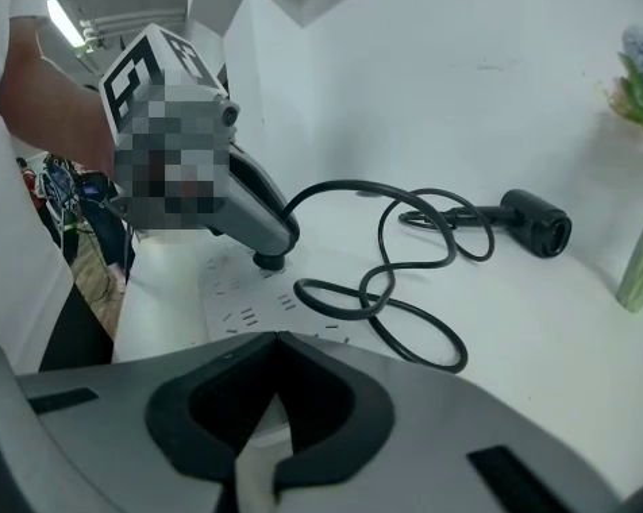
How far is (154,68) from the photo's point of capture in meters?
0.058

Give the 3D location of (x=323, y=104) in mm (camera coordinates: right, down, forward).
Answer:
(27, -547, 627)

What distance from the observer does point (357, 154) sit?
61.1 cm

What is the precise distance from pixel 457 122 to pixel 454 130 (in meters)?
0.018

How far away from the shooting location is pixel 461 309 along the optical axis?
0.185m

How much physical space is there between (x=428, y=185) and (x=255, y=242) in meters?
0.484

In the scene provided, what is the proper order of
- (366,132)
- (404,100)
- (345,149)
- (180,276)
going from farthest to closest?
(345,149), (366,132), (404,100), (180,276)

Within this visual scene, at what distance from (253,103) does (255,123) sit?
8.2 cm

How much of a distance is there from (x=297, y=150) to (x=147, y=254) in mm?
656

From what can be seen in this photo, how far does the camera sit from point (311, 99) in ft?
2.171

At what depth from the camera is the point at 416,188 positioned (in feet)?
1.633

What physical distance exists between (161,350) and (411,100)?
64.3 cm

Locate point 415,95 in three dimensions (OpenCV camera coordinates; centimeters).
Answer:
(24.3, -37.3, 39.2)

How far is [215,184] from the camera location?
10.9 cm

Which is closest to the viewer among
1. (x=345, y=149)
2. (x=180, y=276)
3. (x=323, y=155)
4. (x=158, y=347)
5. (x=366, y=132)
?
(x=158, y=347)

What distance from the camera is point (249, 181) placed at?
0.155 metres

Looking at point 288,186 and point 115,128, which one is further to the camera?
point 288,186

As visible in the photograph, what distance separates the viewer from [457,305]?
0.189 meters

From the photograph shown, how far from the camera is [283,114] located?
0.632 m

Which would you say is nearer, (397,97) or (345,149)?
(397,97)

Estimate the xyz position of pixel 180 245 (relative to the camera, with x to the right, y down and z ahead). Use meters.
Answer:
(-0.236, -0.015, 0.291)

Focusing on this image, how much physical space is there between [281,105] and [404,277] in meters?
0.725

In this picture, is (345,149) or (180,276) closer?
(180,276)
